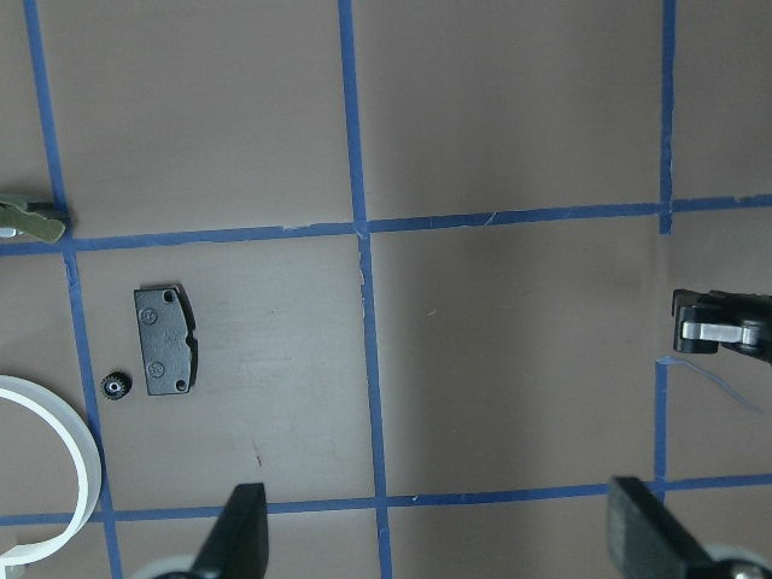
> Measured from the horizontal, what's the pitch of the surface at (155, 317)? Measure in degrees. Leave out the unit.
1
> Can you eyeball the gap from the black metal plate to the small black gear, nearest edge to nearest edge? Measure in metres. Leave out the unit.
0.017
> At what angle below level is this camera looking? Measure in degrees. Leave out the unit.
81
